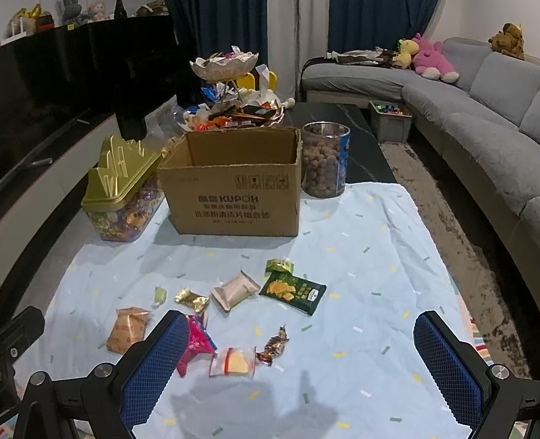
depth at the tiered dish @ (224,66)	63.2 cm.
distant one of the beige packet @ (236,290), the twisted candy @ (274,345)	The beige packet.
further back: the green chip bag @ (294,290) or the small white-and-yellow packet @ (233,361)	The green chip bag.
